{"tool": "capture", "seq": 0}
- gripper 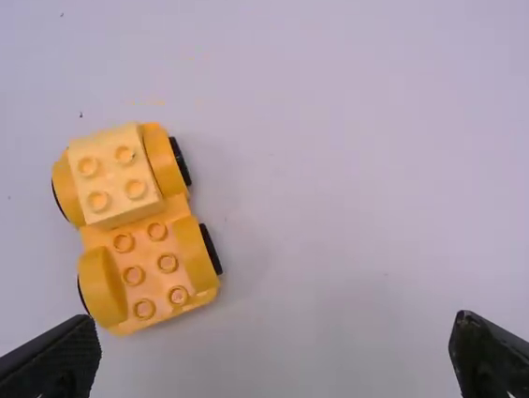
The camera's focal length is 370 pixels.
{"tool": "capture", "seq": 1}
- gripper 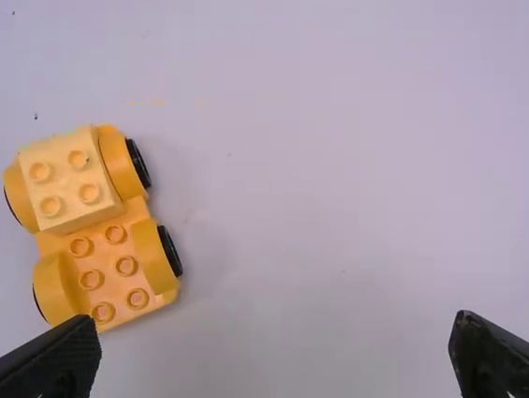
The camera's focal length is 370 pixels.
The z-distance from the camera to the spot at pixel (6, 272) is 18.4 cm.
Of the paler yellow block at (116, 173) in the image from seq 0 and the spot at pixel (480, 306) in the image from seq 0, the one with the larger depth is the spot at pixel (480, 306) in the image from seq 0.
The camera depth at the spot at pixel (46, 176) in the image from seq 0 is 19.8 cm.
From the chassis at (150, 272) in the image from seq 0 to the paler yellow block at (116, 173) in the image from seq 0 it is 4.7 cm.
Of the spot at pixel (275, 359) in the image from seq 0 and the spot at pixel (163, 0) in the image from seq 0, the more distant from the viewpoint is the spot at pixel (163, 0) in the image from seq 0.
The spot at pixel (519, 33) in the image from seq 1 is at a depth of 25.5 cm.
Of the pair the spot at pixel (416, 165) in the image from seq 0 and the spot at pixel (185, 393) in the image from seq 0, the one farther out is the spot at pixel (416, 165) in the image from seq 0.
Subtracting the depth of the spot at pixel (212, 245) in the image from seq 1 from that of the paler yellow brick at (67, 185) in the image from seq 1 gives -4.1 cm.
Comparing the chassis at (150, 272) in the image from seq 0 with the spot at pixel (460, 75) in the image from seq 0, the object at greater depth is the spot at pixel (460, 75) in the image from seq 0.
